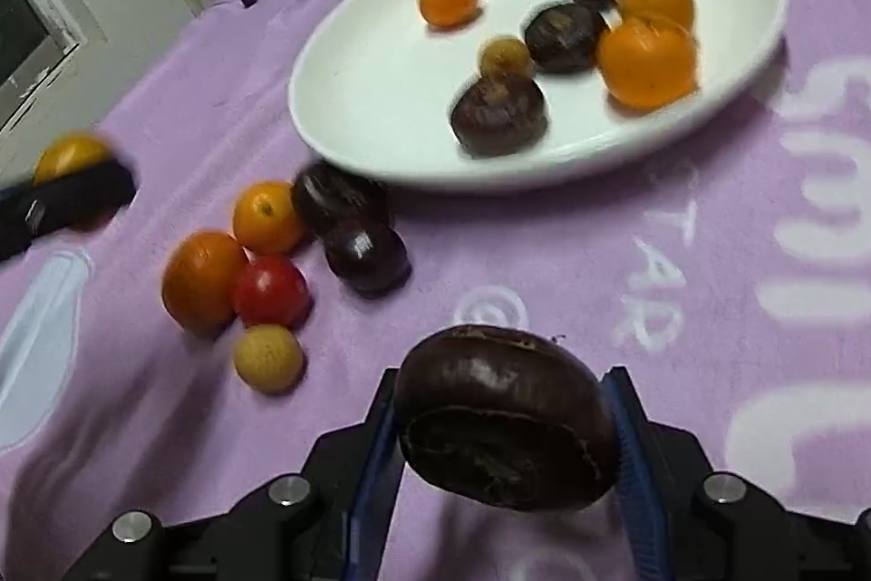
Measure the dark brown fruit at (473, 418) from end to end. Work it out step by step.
Real span ≈ 3.8 cm
Opposite edges: (397, 418), (610, 418)
Apparent span = 610 − 397 = 213 px
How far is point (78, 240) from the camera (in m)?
0.31
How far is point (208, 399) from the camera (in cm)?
19.8
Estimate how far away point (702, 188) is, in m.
0.20
